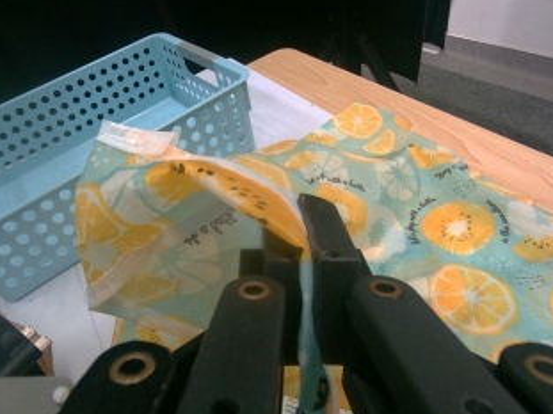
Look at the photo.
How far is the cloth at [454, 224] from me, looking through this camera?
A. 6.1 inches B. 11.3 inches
B
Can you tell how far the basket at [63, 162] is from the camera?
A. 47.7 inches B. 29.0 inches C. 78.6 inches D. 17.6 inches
D
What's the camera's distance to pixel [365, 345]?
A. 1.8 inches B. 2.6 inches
B
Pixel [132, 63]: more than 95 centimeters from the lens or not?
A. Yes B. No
B
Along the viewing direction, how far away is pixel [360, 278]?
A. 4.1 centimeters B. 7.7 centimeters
B
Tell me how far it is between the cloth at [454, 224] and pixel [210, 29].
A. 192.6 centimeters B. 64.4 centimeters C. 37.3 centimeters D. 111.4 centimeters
D
